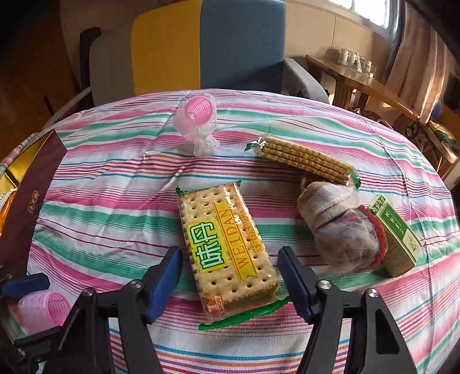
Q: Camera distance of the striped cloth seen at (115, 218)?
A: 13.7 cm.
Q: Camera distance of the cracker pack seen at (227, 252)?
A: 10.4 cm.
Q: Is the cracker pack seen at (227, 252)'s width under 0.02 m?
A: No.
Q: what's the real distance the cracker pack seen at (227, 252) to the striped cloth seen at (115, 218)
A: 11.0 cm.
